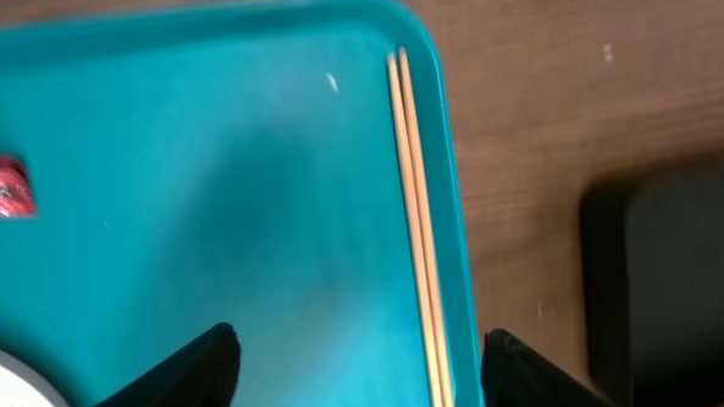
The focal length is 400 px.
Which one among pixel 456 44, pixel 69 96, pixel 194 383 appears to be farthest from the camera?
pixel 456 44

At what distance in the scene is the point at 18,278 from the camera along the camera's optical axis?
19.7cm

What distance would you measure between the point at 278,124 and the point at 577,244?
21.8cm

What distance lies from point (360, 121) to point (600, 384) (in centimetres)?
26.0

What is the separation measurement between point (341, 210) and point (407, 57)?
3.65 inches

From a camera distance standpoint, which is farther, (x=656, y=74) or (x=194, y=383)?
(x=656, y=74)

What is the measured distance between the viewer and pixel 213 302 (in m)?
0.222

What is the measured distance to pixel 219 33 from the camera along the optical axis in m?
0.197

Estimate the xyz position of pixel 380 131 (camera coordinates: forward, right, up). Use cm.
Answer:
(22.8, 1.0, 4.1)

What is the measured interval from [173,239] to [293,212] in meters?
0.065

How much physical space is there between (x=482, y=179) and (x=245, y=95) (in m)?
0.149

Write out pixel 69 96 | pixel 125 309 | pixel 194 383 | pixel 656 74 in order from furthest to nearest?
pixel 656 74, pixel 125 309, pixel 69 96, pixel 194 383

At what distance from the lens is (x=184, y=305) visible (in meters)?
0.218

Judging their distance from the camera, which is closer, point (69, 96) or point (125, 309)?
point (69, 96)

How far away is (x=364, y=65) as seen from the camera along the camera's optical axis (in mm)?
219

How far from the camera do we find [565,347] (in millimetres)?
291

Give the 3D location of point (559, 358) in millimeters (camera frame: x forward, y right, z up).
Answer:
(292, 146, -115)

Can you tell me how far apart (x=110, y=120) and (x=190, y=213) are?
5.9 centimetres

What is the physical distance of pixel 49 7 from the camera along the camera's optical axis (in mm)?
184

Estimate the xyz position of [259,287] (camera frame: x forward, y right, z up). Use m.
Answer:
(0.227, -0.059, -0.048)

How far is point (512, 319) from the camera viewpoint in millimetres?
276

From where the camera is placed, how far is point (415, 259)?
0.244 m

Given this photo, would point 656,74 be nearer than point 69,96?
No
